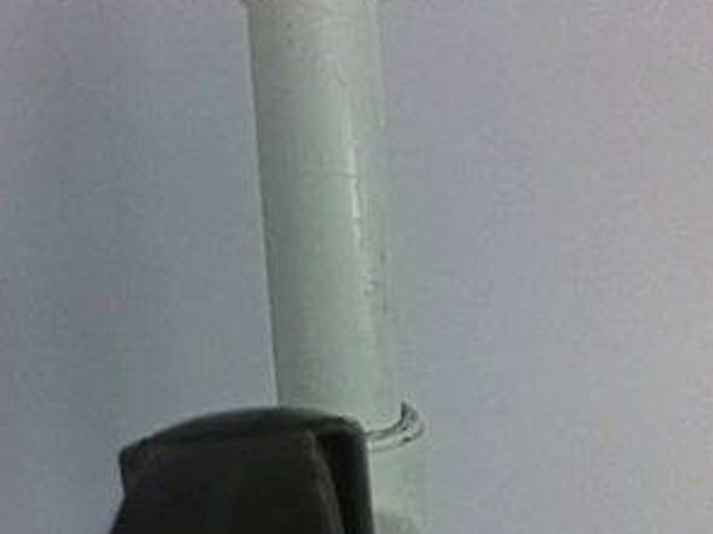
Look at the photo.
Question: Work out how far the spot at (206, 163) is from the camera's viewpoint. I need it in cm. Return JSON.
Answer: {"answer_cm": 46.2}

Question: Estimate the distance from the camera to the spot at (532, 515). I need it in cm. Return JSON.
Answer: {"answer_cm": 46.7}

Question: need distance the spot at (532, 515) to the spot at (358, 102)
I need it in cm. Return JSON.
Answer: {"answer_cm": 38.2}

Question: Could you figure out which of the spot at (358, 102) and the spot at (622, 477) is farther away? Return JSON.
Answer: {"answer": "spot at (622, 477)"}

